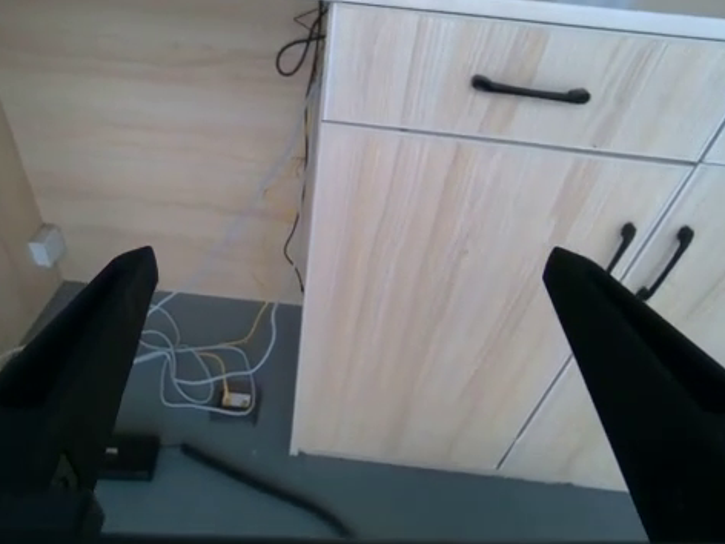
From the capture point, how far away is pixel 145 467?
1056 mm

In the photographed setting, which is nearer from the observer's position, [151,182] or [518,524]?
[518,524]

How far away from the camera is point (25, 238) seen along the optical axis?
4.023 ft

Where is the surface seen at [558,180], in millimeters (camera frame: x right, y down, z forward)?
(244, -114, 666)

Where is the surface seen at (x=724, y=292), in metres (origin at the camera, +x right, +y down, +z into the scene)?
(0.526, 0.031, 0.795)

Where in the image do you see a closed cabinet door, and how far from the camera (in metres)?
[426,305], 0.809 metres

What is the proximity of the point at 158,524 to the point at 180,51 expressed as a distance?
3.189 ft

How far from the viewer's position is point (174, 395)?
3.949 ft

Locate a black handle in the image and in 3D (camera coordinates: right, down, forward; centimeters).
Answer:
[530, 92], at (18.1, -19.4, 57.6)

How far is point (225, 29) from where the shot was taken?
997 mm

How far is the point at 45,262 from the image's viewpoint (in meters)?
1.275

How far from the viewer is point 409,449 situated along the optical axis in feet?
3.554

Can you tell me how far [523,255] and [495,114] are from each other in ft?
0.722

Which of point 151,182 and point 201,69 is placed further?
point 151,182

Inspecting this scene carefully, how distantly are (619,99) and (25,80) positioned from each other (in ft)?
3.723

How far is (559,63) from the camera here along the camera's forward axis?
0.574 meters

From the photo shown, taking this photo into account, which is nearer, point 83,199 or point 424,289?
point 424,289

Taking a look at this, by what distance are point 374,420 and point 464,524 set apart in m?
0.314

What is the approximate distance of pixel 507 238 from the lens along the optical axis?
2.376 feet
